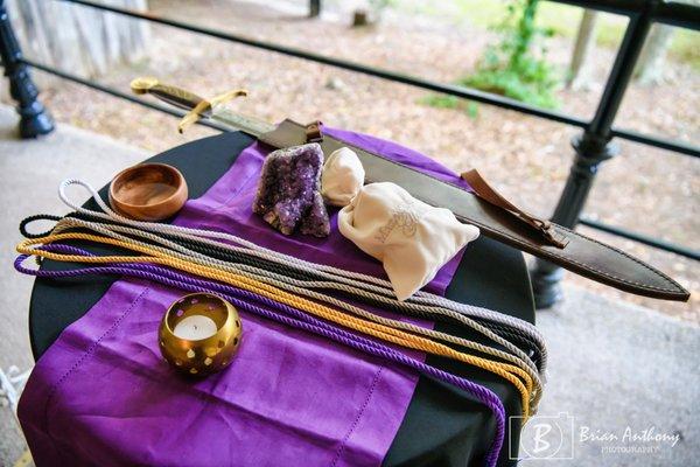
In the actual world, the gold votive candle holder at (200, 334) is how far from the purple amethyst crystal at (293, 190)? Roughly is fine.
0.23 meters
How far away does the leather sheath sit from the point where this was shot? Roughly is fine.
0.94 meters
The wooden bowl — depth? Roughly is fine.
0.94 meters
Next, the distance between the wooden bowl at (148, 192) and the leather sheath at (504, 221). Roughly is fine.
0.46 meters
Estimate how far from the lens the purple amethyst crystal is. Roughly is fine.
0.90 meters
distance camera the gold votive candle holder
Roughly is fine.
0.75 meters
